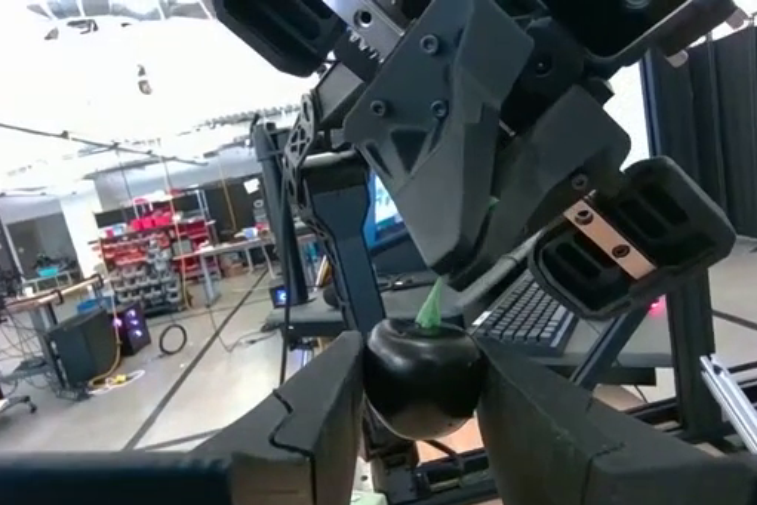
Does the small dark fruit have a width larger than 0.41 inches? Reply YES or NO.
YES
